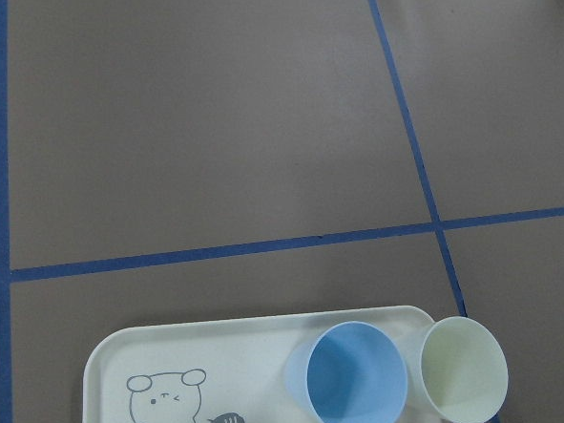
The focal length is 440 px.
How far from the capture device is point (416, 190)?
0.473 metres

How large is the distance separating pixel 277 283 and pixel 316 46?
27.2cm

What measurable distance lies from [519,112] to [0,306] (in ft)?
1.935

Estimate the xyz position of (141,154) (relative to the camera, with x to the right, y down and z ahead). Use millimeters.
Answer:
(-126, -52, 400)

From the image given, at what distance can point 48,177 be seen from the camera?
1.213ft

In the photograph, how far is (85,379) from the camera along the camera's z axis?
1.052 feet

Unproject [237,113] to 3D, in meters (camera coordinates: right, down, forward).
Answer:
(-0.045, -0.098, 0.441)

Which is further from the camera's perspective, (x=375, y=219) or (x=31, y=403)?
(x=375, y=219)

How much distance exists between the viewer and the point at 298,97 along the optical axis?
46.8 centimetres

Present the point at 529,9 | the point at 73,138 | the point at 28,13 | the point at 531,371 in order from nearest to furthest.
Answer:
the point at 73,138
the point at 28,13
the point at 531,371
the point at 529,9

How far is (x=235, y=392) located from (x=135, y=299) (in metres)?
0.110

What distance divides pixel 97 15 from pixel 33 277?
0.258 m

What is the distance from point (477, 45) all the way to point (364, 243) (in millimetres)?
330

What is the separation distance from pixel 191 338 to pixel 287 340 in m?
0.082

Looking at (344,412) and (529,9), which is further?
(529,9)

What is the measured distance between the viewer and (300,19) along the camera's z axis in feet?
1.654

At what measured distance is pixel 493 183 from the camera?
1.664 feet

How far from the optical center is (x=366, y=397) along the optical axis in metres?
0.338

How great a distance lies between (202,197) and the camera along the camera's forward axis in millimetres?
403

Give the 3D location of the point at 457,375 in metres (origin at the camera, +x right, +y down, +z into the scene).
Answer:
(0.146, 0.137, 0.369)

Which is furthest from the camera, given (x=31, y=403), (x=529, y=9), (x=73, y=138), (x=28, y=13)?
(x=529, y=9)

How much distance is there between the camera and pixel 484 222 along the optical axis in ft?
1.593

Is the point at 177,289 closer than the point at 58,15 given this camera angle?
Yes
